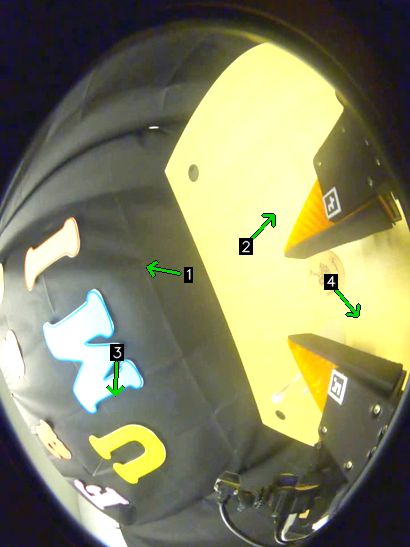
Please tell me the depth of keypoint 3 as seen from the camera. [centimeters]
44.3 centimetres.
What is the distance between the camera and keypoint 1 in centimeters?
54.6 centimetres.
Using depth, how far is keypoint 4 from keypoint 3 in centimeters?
72.6 centimetres.
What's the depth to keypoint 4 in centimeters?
19.2 centimetres.
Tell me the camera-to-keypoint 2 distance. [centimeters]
30.8 centimetres.
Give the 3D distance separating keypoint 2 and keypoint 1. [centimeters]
41.3 centimetres.
